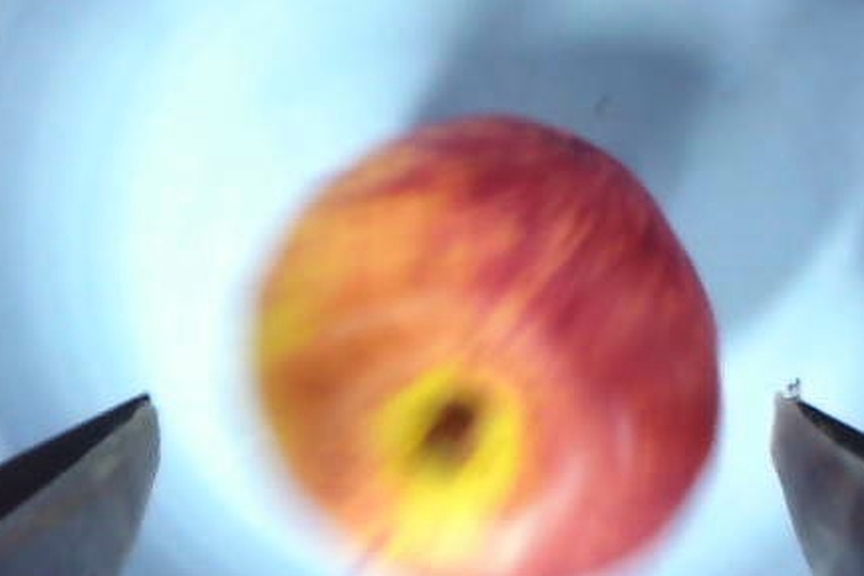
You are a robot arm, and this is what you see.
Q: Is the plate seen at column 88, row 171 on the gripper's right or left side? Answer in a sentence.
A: To center on the plate seen at column 88, row 171, the arm must translate left.
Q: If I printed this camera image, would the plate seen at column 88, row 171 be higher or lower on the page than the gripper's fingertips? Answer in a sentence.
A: In the camera image, the plate seen at column 88, row 171 appears higher than the gripper's fingertips.
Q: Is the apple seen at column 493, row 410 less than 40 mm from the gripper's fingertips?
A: yes
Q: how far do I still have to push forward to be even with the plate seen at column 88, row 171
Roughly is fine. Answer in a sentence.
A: The forward distance from the fingertips along the gripper's axis to the plate seen at column 88, row 171 is 0.07 m.
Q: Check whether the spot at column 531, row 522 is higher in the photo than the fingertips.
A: No.
